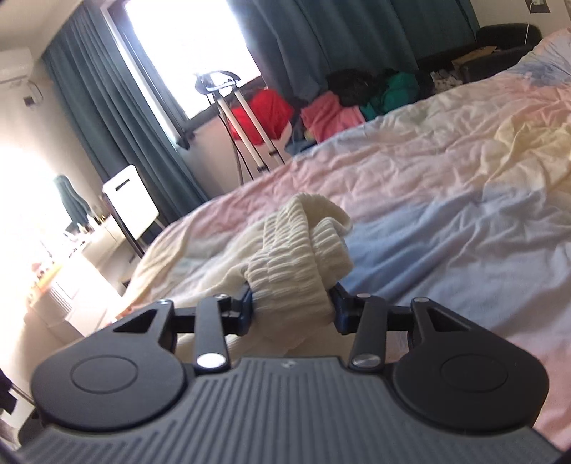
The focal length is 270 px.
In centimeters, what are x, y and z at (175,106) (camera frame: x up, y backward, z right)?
(84.1, -168.3, -83.9)

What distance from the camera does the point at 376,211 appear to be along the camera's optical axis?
0.376 metres

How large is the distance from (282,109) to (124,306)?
1.129 meters

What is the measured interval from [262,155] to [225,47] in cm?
85.8

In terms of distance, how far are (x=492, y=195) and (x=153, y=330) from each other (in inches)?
14.82

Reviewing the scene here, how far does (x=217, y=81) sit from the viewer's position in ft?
3.694

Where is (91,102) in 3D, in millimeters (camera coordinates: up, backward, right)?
(942, -1494, -1568)

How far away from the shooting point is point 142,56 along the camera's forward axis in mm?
1453

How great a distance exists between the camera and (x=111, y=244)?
1293mm

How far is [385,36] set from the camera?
124.9 cm

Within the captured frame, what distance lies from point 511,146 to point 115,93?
2133 mm

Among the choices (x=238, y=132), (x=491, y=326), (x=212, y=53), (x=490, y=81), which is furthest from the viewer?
(x=212, y=53)

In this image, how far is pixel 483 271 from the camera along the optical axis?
0.676ft

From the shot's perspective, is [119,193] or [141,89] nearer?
[119,193]

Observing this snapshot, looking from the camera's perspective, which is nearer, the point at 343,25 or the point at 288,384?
the point at 288,384

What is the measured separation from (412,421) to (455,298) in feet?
0.702

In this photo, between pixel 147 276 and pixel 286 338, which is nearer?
pixel 286 338

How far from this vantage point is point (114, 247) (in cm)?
130.9

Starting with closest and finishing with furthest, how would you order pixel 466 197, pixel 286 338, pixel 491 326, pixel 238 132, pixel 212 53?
pixel 286 338 → pixel 491 326 → pixel 466 197 → pixel 238 132 → pixel 212 53

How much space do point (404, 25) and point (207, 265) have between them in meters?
1.718

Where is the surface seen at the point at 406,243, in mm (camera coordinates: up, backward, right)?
(-25, -293, 137)

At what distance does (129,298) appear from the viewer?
53.1cm

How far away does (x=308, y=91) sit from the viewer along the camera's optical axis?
143.9cm
